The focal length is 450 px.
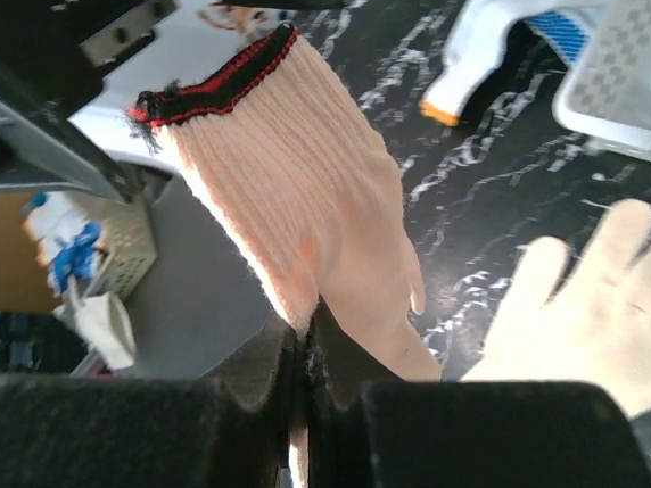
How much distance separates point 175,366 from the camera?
685 mm

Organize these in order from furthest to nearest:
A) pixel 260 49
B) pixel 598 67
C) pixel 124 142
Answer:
pixel 124 142
pixel 598 67
pixel 260 49

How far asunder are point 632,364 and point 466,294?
5.14 inches

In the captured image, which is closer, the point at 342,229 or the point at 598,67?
the point at 342,229

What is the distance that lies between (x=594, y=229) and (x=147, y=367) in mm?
682

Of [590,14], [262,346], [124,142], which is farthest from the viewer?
[124,142]

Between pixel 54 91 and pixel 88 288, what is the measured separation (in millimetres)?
679

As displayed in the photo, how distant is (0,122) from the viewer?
0.374 feet

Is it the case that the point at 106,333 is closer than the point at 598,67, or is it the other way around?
the point at 598,67

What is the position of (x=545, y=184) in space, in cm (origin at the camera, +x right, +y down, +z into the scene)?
(18.1, -4.9, 37.1)

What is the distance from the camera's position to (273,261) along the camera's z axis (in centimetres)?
11.1

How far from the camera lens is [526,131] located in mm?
389

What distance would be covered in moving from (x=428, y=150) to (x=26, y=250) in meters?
1.062

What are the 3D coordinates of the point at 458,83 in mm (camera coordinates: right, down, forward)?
(120, -145, 405)

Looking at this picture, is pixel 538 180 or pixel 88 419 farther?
pixel 538 180

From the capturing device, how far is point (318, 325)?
108mm

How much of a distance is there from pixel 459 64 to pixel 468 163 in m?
0.091

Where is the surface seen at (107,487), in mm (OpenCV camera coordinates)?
(-14, 16, 28)

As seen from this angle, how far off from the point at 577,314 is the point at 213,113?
321 mm

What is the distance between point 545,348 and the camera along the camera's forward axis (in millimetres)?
344

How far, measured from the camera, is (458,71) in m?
0.412

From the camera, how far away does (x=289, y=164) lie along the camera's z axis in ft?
0.411

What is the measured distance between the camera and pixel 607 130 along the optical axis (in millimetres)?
270
